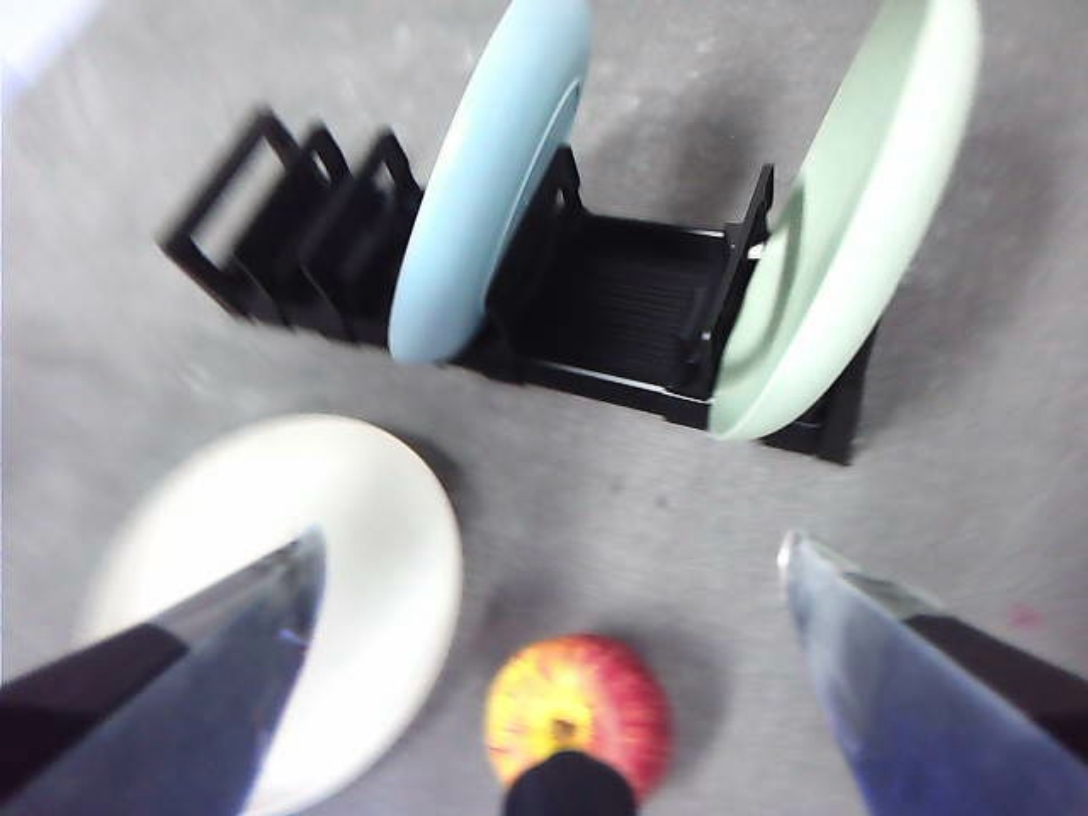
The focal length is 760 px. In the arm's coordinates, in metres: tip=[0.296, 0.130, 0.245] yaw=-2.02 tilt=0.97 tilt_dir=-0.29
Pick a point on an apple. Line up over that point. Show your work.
Apple: pixel (575, 692)
Going straight down, the gripper lands at: (668, 742)
Error right in the image ≈ -0.032 m
Error up in the image ≈ 0.015 m
Image right, in the arm's axes = (cos(yaw), sin(yaw)) = (cos(-2.02), sin(-2.02)) = (-0.434, -0.901)
Image up, in the arm's axes = (-sin(yaw), cos(yaw)) = (0.901, -0.434)
Move = error right × image right + error up × image up = -0.032 × (-0.434, -0.901) + 0.015 × (0.901, -0.434) = (0.027, 0.022) m
Goal = tip + move = (0.296, 0.130) + (0.027, 0.022) = (0.323, 0.152) m
Distance to move = √(0.027² + 0.022²) = 0.035 m
Lined up before moving (within 0.02 m)? 0.035 ≥ 0.02, so no
